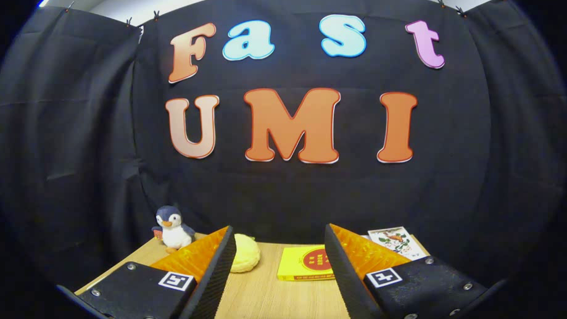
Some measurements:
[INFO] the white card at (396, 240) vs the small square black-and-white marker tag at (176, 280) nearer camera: The small square black-and-white marker tag
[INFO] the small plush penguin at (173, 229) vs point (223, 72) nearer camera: The small plush penguin at (173, 229)
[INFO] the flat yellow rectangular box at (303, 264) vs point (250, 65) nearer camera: The flat yellow rectangular box at (303, 264)
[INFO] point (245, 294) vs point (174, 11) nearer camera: Point (245, 294)
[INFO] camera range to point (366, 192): 708mm
